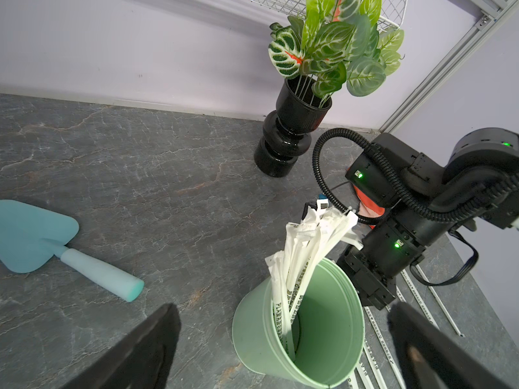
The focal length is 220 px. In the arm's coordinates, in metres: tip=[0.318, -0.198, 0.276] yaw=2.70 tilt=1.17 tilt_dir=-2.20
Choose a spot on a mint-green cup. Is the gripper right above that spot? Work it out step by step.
Mint-green cup: at (330, 296)
Where the gripper would land: (201, 354)
Offset right in the picture ≈ 0.118 m
Offset up in the picture ≈ 0.048 m
Picture right, in the arm's axes = (cos(yaw), sin(yaw)) = (cos(2.70), sin(2.70)) = (-0.904, 0.427)
Picture up, in the arm's axes = (-sin(yaw), cos(yaw)) = (-0.427, -0.904)
Move = offset right × picture right + offset up × picture up = 0.118 × (-0.904, 0.427) + 0.048 × (-0.427, -0.904) = (-0.127, 0.007) m
Goal = tip + move = (0.318, -0.198) + (-0.127, 0.007) = (0.191, -0.191) m
Distance to move = √((-0.127)² + 0.007²) = 0.127 m
Lined up (within 0.02 m)? 0.127 ≥ 0.02, so no
